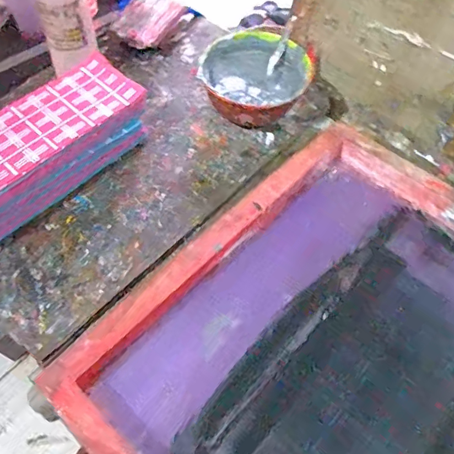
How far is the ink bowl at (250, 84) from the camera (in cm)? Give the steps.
Opposite edges: (211, 43), (293, 106)
Actual size ≈ 17.0 cm
Size in the image = sqrt((293 - 211)^2 + (106 - 43)^2) = 103 px
Focal length ≈ 440 px
Depth = focal length * actual size / size in the image = 440 * 17.0 / 103 = 72.6 cm
